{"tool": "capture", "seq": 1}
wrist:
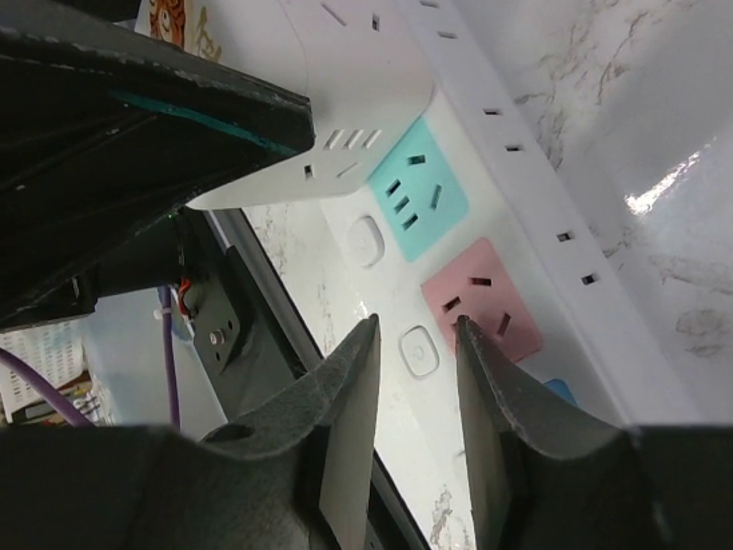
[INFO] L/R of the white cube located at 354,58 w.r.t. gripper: Left
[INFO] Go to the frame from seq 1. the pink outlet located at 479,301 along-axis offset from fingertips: 0.005 meters
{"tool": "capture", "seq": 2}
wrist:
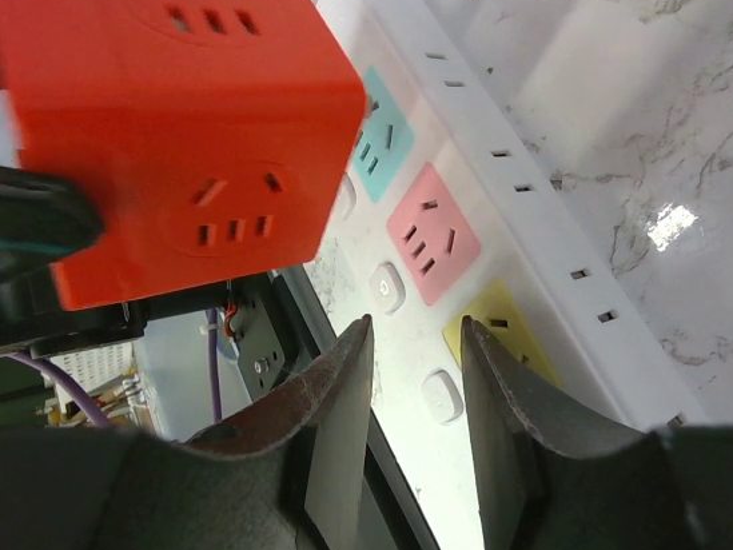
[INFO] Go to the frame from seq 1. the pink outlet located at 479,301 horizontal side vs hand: Right
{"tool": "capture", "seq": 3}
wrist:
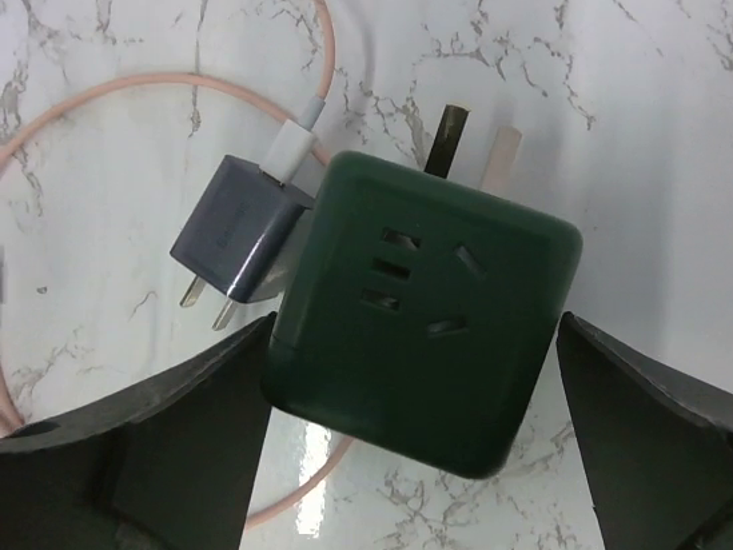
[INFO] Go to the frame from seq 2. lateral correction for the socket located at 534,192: Right
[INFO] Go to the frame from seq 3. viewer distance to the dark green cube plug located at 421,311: 0.104 meters
